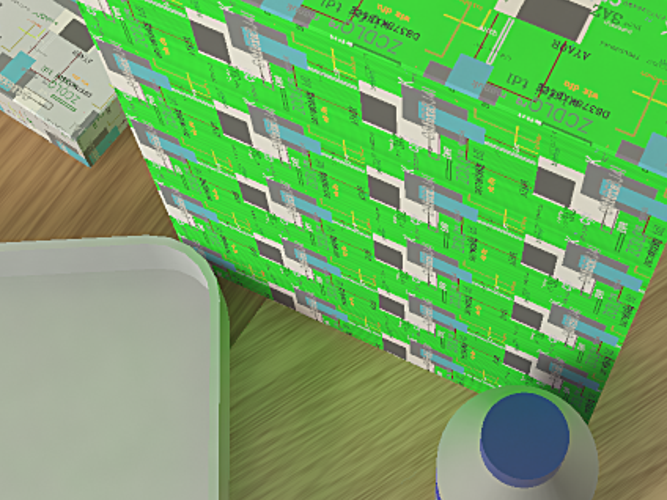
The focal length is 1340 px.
For this photo, is the bottle at (512, 483) or the box at (40, 63) closer to the camera?
The bottle.

what's the gap in depth from the spot at (430, 134) to the spot at (482, 477)
About 8.2 cm.

How far is the bottle at (512, 483) from the spot at (560, 332)?
About 5.9 cm.

i need the depth for the spot at (560, 332)
About 47.8 cm.

